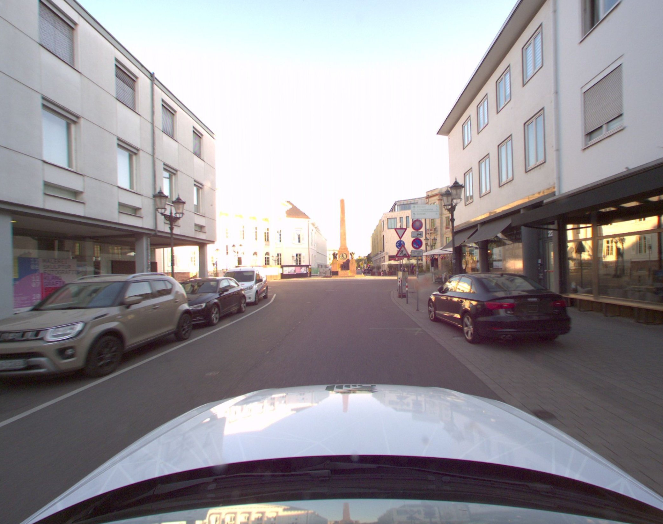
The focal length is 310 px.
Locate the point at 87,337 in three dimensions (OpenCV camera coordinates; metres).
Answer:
(-3.55, 1.10, 4.70)

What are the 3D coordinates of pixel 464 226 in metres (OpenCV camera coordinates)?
(8.50, -2.21, 19.24)

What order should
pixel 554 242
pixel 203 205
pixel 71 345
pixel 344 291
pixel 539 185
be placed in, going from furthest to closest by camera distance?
pixel 203 205
pixel 344 291
pixel 539 185
pixel 554 242
pixel 71 345

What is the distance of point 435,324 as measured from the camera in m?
8.13

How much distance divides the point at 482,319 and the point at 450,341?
931 millimetres

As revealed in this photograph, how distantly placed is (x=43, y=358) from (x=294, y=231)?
221 feet

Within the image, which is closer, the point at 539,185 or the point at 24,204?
the point at 24,204

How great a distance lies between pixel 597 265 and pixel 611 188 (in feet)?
16.6

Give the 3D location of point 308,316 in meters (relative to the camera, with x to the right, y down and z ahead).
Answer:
(-0.70, 1.76, 10.12)

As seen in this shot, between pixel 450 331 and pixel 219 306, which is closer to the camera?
pixel 450 331

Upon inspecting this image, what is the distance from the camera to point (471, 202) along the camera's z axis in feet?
59.3

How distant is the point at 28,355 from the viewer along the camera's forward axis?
175 inches

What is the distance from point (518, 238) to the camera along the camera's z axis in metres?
13.8

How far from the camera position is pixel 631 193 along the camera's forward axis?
5841 mm

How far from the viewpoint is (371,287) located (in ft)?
77.7

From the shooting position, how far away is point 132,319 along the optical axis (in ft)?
18.4

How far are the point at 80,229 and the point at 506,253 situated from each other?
1938cm

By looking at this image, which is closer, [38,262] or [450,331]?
[450,331]

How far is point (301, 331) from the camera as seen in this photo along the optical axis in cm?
784

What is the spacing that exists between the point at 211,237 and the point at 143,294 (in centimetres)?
1686

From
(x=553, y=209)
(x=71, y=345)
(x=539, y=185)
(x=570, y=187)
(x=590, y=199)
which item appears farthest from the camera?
(x=539, y=185)

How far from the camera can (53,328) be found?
15.0 feet

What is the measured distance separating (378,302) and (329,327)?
5.99 m
